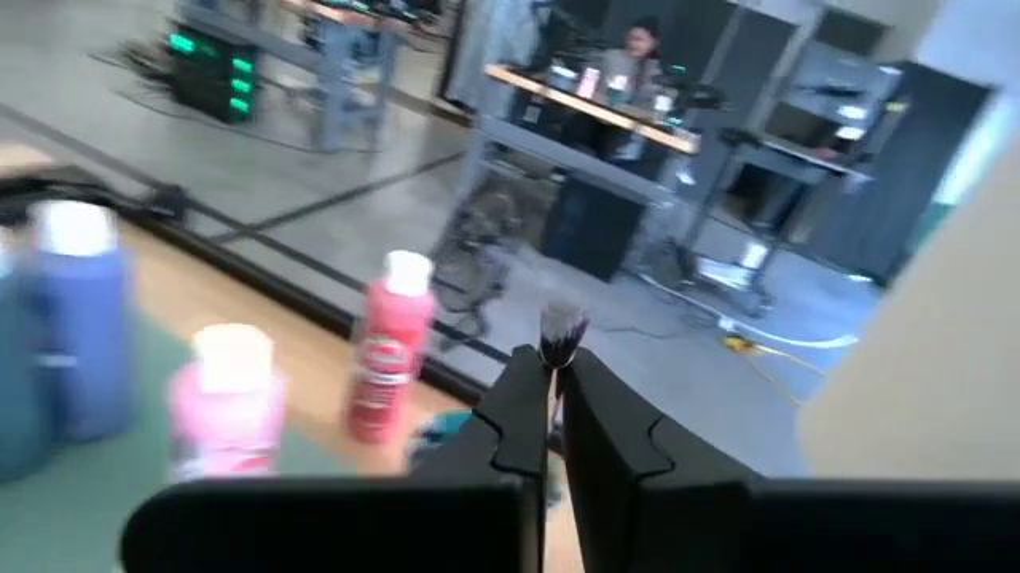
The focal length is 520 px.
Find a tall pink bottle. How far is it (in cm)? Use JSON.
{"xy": [402, 301], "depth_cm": 37.0}
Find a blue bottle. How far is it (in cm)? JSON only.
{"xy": [83, 288], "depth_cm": 29.8}
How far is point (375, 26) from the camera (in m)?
3.21
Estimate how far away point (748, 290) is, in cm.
318.6
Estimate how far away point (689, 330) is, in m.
2.74
